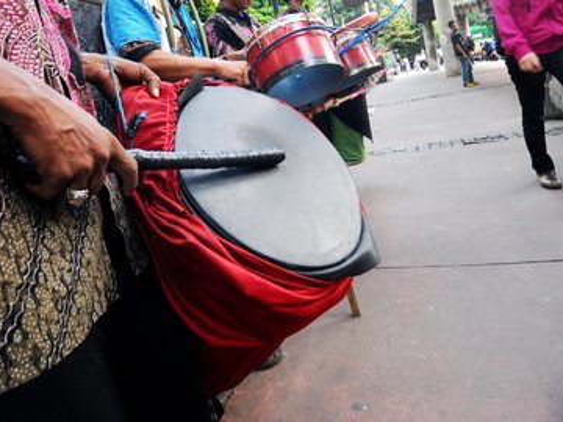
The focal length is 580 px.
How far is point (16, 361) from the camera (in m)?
0.674
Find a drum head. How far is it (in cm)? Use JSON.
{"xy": [272, 196], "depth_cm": 90.9}
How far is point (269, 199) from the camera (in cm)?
90.2
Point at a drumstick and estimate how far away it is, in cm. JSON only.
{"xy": [179, 161], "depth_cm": 82.2}
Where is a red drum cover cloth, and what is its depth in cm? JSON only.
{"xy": [216, 266], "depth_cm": 78.4}
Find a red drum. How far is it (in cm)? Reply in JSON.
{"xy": [294, 60], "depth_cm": 170.3}
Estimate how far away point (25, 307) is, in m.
0.687
